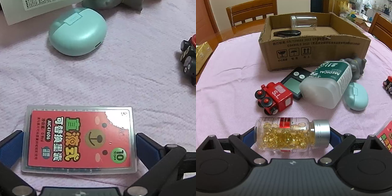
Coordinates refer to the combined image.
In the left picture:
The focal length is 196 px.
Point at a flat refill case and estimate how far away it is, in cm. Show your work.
Location: (80, 143)
Opposite edges: (79, 174), (80, 107)
Size in the image = √((80 − 79)² + (174 − 107)²) = 67 px
True size ≈ 4.8 cm
Distance from the camera = focal length × true size ÷ size in the image = 196 × 4.8 ÷ 67 = 14.0 cm
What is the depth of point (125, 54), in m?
0.19
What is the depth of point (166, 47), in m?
0.20
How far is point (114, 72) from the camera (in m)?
0.18
